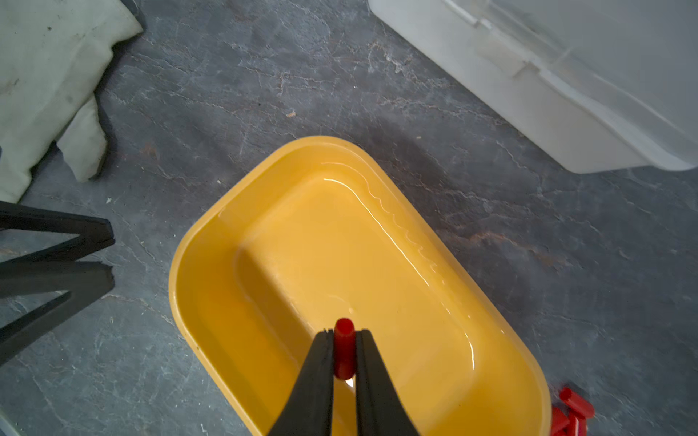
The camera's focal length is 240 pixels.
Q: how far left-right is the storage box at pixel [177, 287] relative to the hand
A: 0.111m to the left.
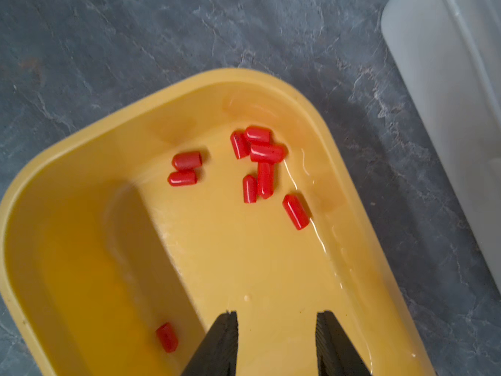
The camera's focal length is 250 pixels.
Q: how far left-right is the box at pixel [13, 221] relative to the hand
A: 0.117m to the left.
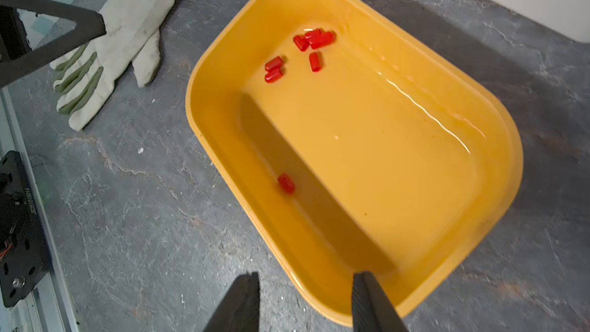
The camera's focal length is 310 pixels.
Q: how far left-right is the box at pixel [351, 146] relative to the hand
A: 0.040m to the right.
